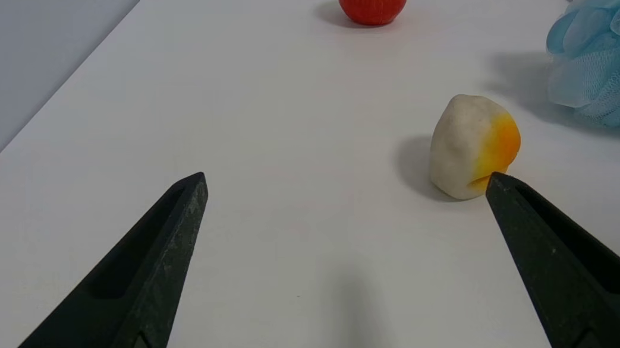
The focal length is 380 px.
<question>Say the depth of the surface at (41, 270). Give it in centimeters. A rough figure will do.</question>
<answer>about 21 centimeters</answer>
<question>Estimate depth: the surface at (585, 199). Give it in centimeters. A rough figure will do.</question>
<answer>about 24 centimeters</answer>
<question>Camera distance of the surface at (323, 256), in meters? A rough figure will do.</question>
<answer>about 0.21 meters</answer>
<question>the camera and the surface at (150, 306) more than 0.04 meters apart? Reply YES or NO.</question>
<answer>YES</answer>
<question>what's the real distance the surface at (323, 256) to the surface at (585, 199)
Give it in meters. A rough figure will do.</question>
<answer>about 0.17 meters</answer>
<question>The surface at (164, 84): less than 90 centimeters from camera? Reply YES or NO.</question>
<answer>YES</answer>
